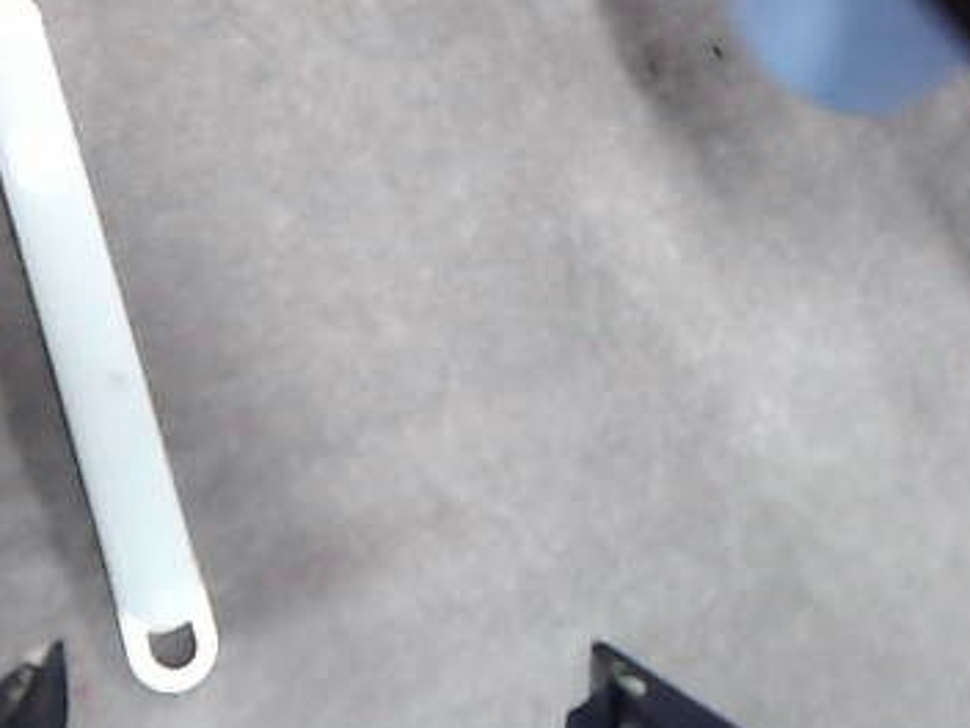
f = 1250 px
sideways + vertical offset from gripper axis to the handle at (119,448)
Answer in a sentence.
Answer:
The sideways and vertical offset from the gripper's axis to the handle at (119,448) is 45 millimeters to the left and 25 millimeters down.
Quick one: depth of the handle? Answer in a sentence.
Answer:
The z-distance from the camera to the handle is 269 millimeters.
